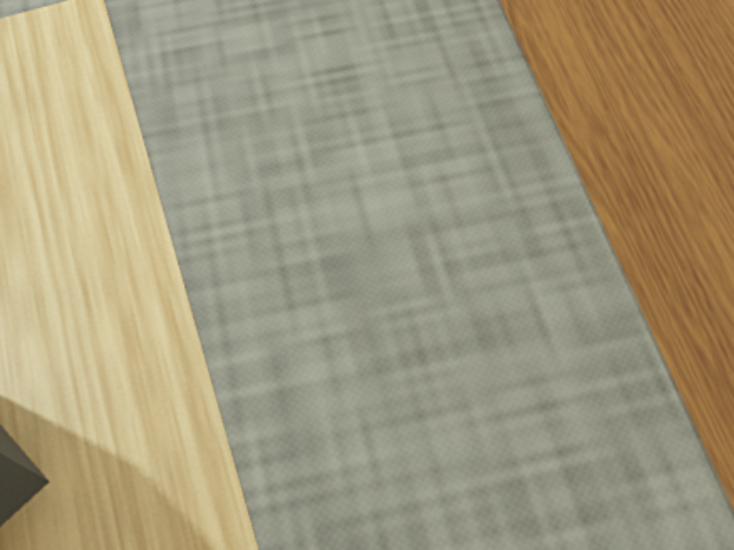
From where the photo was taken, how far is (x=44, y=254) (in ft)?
0.655

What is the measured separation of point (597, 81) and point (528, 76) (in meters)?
0.969

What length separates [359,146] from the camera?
217mm

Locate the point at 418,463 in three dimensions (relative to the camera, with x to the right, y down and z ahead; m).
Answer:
(0.012, 0.045, 0.173)

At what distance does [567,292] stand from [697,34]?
44.89 inches

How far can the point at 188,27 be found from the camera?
241 millimetres

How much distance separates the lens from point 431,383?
0.182m

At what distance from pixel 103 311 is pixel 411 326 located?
0.268 ft

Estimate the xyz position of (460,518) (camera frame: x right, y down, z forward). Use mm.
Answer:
(21, 56, 167)

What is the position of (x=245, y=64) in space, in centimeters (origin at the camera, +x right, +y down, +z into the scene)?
(-3.9, -6.7, 23.3)

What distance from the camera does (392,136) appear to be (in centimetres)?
21.9

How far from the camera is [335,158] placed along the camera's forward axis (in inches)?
8.48

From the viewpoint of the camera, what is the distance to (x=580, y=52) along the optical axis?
1152 mm

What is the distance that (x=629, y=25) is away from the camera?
46.38 inches

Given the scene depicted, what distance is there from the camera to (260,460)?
173mm
